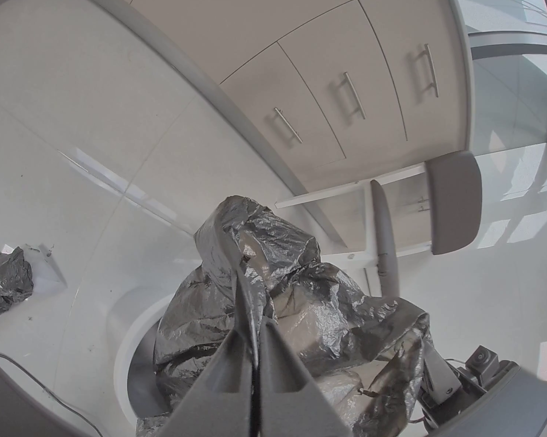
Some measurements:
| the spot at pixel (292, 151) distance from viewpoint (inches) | 27 |
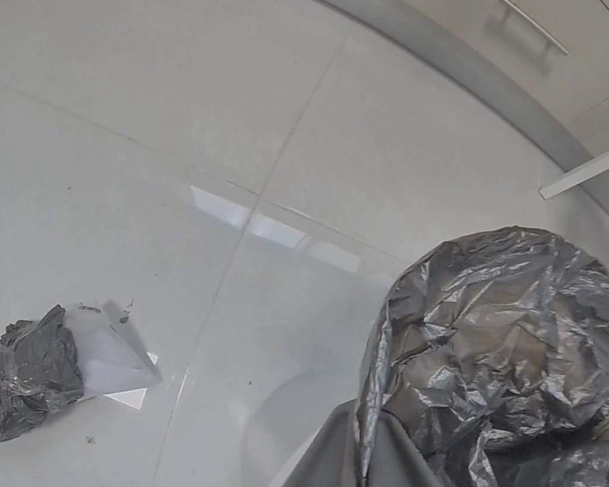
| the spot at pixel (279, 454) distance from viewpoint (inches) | 11 |
